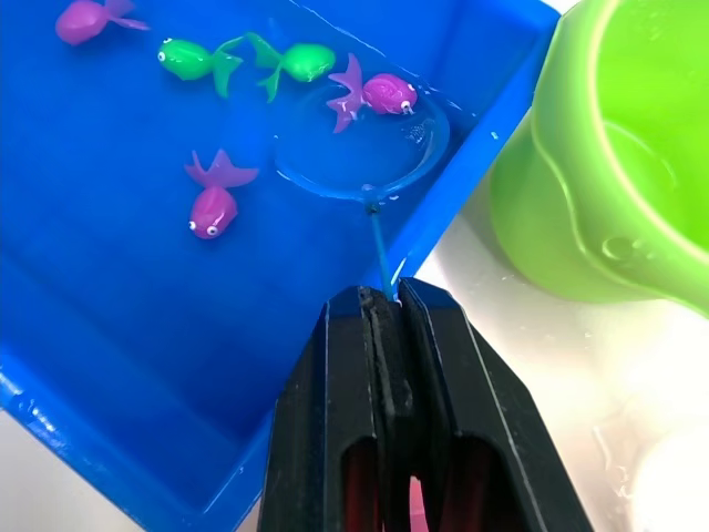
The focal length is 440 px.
What's the camera's distance to the pink fish @ (382,93)? (in cm) Use a full sentence.
Answer:
The pink fish @ (382,93) is at a depth of 18.2cm.
How far is pixel (207,153) from me, looking through this camera? (in cm) Use a full sentence.
Answer:
From where the picture was taken, pixel (207,153) is about 18.4cm away.
Depth of pixel (132,151) from the viewer? (in cm) Use a full sentence.
Answer:
Pixel (132,151) appears at a camera distance of 18.4cm.
So which is further, pixel (31,380) or pixel (166,51)? Use a full sentence.
Answer:
Between pixel (31,380) and pixel (166,51), the more distant from the lens is pixel (166,51).
Range to pixel (183,294)? (in cm) Use a full sentence.
Answer:
Measured from the camera, pixel (183,294) is 17.1cm away.
